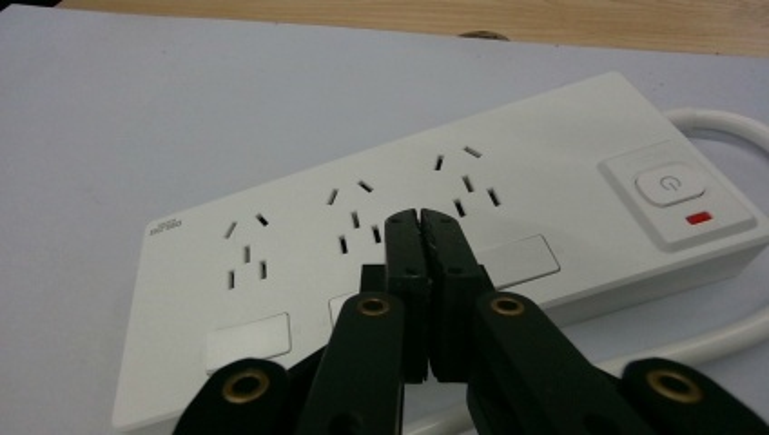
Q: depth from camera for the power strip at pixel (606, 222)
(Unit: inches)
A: approximately 4.9 in
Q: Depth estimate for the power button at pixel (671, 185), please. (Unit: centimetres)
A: approximately 12.4 cm
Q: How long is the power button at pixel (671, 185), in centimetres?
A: approximately 2.0 cm
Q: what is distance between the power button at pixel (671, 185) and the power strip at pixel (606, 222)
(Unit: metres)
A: approximately 0.023 m
